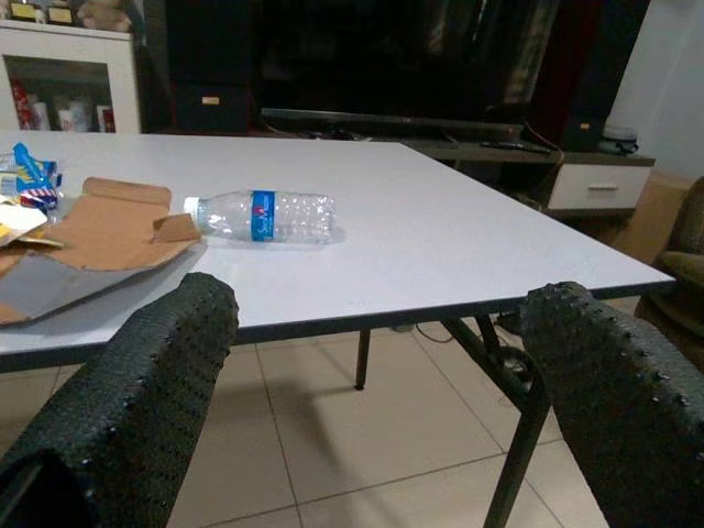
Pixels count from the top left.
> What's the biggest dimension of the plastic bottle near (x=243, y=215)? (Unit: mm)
My estimate is 148 millimetres.
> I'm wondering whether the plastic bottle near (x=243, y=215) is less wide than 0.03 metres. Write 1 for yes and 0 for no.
0
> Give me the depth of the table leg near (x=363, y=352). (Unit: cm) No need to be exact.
124 centimetres from the camera.
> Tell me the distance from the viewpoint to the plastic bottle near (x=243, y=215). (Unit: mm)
458 millimetres from the camera.
